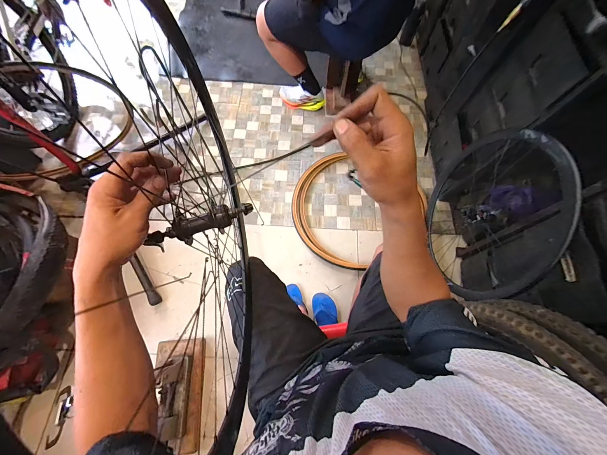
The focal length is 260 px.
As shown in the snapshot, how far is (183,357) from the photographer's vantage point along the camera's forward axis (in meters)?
0.972

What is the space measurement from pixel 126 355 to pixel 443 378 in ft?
1.190

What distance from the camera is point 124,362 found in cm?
30.9

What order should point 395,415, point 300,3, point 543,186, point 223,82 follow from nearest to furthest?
point 395,415, point 543,186, point 300,3, point 223,82

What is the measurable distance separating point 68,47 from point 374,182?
1.931 m

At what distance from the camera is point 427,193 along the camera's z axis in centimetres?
128.3

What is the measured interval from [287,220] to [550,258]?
0.953 meters

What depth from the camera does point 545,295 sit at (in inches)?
28.31

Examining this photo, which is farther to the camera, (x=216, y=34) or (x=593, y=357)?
(x=216, y=34)

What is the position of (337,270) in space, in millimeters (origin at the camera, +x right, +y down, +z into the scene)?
(156, 194, 1166)

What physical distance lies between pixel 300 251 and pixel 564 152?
0.935 m

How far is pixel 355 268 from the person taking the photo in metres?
1.146

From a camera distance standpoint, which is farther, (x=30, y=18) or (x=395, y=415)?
(x=30, y=18)

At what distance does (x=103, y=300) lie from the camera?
0.290 m

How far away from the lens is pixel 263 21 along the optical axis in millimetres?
1155

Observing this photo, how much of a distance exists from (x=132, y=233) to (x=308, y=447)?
0.920 feet

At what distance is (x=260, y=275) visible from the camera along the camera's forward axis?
0.666 m

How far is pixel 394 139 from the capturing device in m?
0.259

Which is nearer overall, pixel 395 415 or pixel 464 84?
pixel 395 415

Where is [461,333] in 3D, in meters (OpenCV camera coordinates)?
(0.189, 0.126, 0.306)

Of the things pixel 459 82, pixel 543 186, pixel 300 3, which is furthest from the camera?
pixel 459 82

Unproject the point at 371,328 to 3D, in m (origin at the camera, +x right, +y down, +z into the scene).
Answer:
(0.156, 0.234, 0.592)

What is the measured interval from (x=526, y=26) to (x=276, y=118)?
1.135m
